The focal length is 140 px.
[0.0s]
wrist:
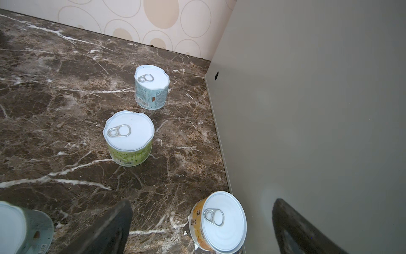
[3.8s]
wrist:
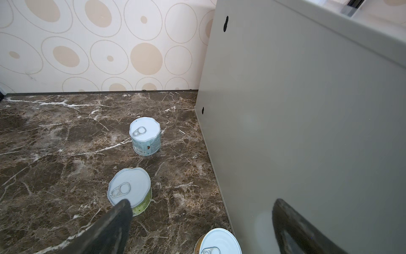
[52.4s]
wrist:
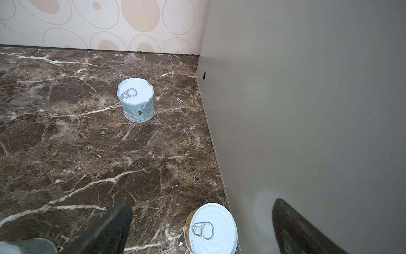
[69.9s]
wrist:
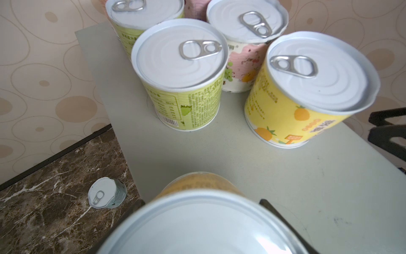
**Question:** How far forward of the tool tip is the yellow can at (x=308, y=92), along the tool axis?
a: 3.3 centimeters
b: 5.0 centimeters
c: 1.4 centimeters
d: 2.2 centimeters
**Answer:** a

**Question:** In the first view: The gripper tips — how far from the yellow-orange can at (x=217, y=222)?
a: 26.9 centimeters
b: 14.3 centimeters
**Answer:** b

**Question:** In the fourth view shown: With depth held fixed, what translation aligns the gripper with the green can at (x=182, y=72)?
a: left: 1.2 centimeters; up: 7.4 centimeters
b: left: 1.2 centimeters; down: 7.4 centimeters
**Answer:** a

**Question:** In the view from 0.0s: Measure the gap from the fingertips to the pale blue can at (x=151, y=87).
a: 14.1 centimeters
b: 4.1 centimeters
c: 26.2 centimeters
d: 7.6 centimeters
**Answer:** c

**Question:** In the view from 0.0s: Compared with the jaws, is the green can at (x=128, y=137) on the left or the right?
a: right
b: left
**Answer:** b

